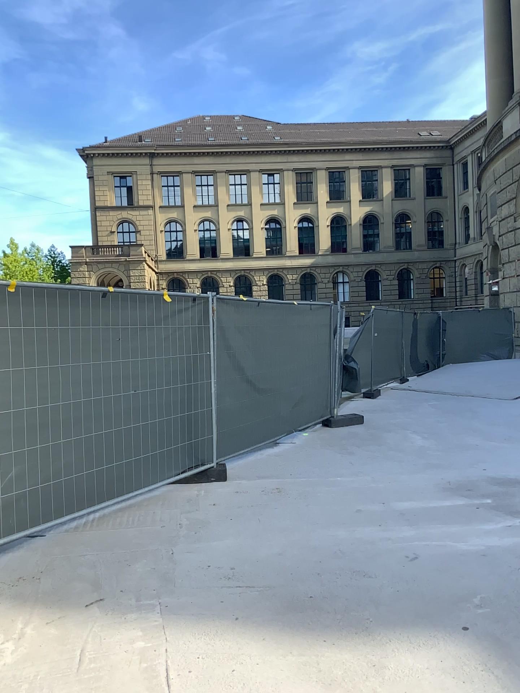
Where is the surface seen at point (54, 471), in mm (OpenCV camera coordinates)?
(-1622, 1047, 4562)

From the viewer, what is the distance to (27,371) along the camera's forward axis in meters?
4.50

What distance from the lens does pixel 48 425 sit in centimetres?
459

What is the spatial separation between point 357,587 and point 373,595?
13 centimetres

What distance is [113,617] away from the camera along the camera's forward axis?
10.4 ft

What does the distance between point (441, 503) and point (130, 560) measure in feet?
8.74

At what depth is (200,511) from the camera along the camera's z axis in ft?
16.1

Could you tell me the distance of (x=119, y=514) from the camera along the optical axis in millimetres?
4859

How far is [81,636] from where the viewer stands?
299cm

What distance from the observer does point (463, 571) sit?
3713 millimetres

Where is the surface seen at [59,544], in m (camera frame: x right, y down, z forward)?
(-1.46, 1.50, 4.22)

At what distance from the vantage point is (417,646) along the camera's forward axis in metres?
2.86

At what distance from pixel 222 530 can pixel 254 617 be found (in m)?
1.34

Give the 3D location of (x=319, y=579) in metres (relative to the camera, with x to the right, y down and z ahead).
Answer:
(0.38, 1.51, 3.62)

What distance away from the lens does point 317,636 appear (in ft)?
9.76
